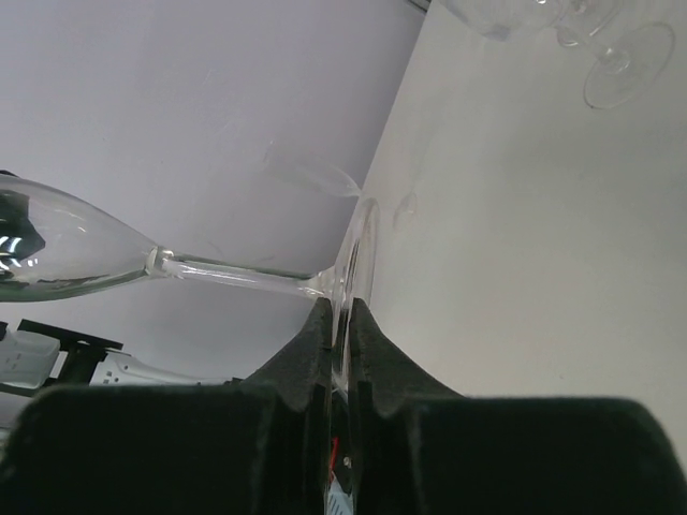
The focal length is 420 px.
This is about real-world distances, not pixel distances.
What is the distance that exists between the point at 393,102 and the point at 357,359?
2.809ft

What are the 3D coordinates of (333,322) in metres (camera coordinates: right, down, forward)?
(-0.004, 0.018, 0.117)

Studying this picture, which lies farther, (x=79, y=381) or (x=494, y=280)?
(x=79, y=381)

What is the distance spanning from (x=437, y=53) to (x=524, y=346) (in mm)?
550

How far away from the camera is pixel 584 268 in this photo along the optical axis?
0.990 ft

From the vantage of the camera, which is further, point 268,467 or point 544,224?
point 544,224

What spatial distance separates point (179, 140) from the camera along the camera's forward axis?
0.749 meters

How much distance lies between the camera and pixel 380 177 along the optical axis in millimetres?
737

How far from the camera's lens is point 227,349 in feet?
2.675

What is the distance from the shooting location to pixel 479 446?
0.031 m

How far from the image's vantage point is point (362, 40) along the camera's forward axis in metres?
0.834

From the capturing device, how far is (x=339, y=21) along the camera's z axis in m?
0.816

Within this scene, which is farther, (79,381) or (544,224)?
(79,381)

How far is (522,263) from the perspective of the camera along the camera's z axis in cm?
36.0

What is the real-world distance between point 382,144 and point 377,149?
1.9 centimetres

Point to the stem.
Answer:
(237,274)

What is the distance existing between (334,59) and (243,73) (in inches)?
7.14

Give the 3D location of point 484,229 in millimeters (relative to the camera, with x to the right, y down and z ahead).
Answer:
(139, -28, 422)
